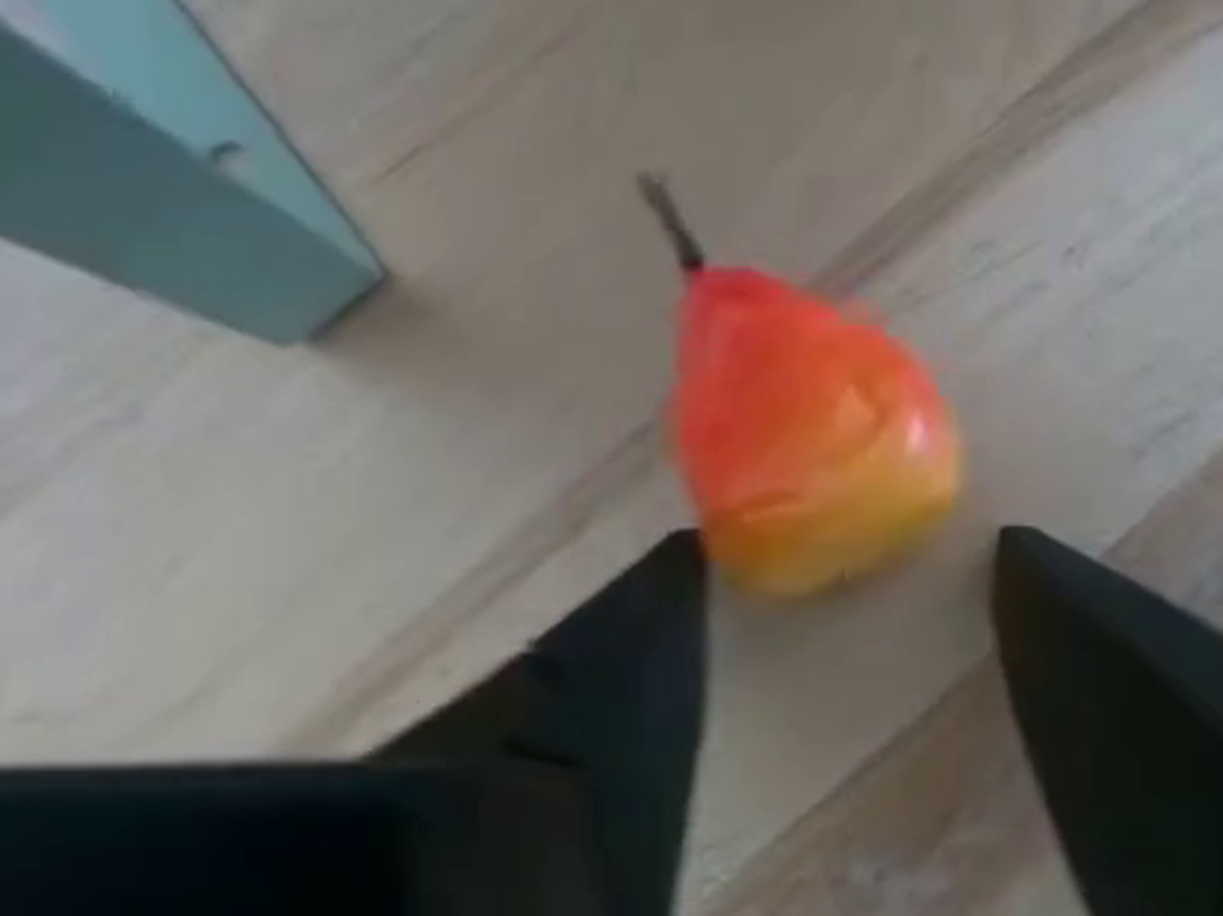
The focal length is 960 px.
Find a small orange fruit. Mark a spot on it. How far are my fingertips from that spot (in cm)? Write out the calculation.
Where the fingertips would meet: pixel (846, 562), depth ≈ 11.0 cm
Small orange fruit: pixel (807, 429), depth ≈ 10.0 cm
Forward = object depth − fingertip depth = 10.0 − 11.0 = -1.0 cm
Right of the fingertips ≈ -0.5 cm
Down from the fingertips ≈ -1.5 cm
Distance = √(forward² + right² + down²) = √((-1.0)² + (-0.5)² + (-1.5)²) = 1.9 cm
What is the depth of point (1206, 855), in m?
0.06
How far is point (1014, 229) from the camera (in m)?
0.12
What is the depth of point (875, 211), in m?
0.12
